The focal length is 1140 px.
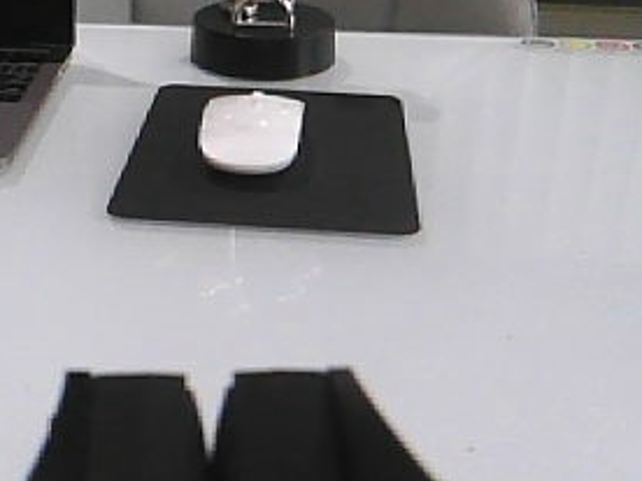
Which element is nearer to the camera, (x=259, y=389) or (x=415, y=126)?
(x=259, y=389)

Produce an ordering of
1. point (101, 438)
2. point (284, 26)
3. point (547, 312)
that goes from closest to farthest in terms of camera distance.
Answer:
point (101, 438), point (547, 312), point (284, 26)

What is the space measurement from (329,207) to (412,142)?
11.5 cm

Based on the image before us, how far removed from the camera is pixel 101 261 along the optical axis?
1.802ft

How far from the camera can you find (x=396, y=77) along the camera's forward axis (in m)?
0.816

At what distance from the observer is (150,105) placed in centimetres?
74.2

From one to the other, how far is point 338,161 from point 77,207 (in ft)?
0.519

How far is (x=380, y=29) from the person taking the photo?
42.00 inches

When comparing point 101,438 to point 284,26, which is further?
point 284,26

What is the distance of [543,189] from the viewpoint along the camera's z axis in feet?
2.157

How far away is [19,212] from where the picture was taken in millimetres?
589

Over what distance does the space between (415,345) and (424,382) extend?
2.8 centimetres

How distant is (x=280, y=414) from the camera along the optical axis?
109 mm

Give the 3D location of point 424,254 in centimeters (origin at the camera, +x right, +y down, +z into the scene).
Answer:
(5.0, 0.6, 57.6)

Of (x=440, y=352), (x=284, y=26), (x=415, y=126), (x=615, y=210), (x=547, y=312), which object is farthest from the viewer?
(x=284, y=26)

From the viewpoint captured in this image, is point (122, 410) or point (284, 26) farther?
point (284, 26)

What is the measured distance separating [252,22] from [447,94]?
149 millimetres

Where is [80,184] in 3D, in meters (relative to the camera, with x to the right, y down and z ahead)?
(-0.133, -0.030, 0.623)

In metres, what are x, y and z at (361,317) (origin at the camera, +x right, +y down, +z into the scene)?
(0.018, 0.034, 0.520)

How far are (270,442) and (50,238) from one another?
0.479 meters

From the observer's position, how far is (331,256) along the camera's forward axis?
0.568 m

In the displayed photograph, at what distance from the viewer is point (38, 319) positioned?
498 mm

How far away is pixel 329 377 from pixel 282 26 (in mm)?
717
